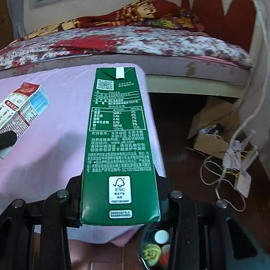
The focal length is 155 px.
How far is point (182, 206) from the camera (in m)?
0.064
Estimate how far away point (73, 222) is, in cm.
6.2
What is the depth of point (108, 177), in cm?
7.5
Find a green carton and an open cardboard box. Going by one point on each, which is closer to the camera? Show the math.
Green carton: at (119, 142), depth ≈ 8.7 cm
Open cardboard box: at (213, 127), depth ≈ 87.7 cm
Depths: 8.7 < 87.7
Closer: green carton
